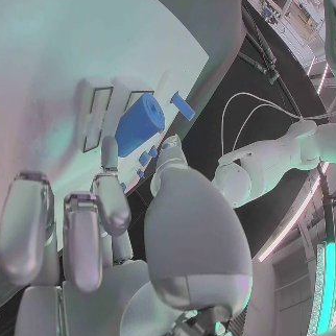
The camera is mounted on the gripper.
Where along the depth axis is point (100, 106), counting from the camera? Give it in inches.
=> 3.9
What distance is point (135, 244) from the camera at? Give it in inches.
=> 35.8
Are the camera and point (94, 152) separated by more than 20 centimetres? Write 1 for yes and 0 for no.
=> 0
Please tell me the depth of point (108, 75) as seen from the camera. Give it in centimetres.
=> 9.9
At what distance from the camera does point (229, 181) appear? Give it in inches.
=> 12.7
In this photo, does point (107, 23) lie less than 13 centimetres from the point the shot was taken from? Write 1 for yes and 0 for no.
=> 1
